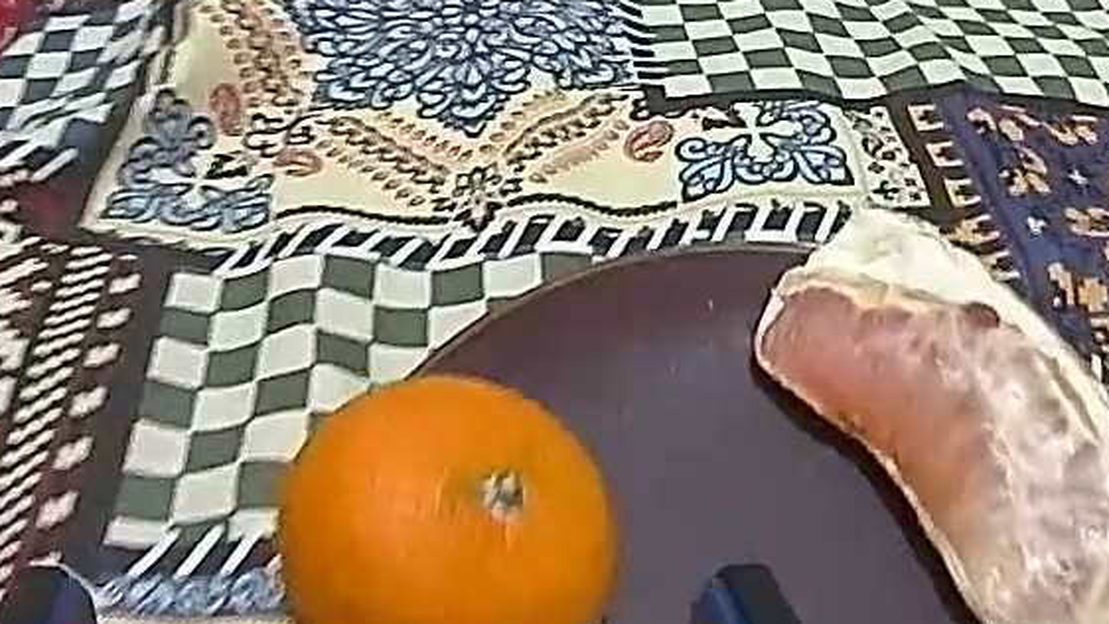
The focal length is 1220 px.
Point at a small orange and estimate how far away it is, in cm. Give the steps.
Location: (446, 528)
Endpoints: (289, 597), (604, 492)
Size in pixels = √((604 − 289)² + (597 − 492)²) = 332 px
Real size ≈ 5.9 cm
Distance = focal length × real size ÷ size in pixels = 1220 × 5.9 ÷ 332 = 21.7 cm
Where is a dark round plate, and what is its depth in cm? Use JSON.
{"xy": [632, 350], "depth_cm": 27.6}
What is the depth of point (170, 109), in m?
0.360
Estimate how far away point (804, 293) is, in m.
0.272
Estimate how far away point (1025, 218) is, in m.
0.304
